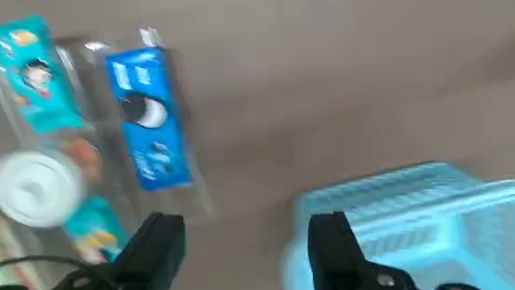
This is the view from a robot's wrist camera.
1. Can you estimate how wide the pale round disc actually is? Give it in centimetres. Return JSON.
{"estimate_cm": 8.6}
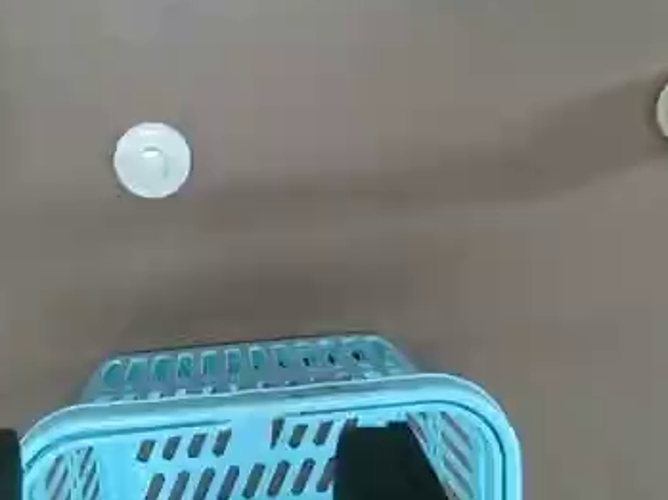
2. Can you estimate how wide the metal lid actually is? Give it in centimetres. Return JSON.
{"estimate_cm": 6.3}
